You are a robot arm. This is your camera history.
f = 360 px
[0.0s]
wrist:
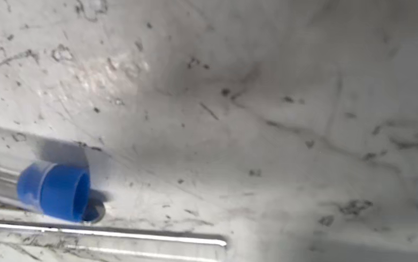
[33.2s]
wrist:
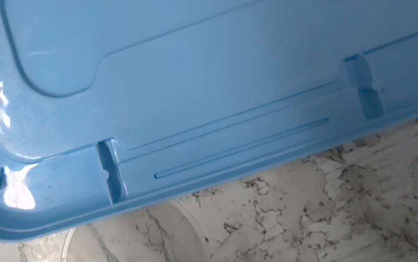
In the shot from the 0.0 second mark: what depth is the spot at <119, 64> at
9cm
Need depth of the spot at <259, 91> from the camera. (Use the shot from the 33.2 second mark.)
15cm
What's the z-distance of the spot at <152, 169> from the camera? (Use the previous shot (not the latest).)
10cm
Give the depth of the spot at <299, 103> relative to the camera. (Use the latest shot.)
15cm
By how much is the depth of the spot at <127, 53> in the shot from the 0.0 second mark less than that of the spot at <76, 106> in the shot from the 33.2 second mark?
5cm
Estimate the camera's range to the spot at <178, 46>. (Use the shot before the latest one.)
8cm
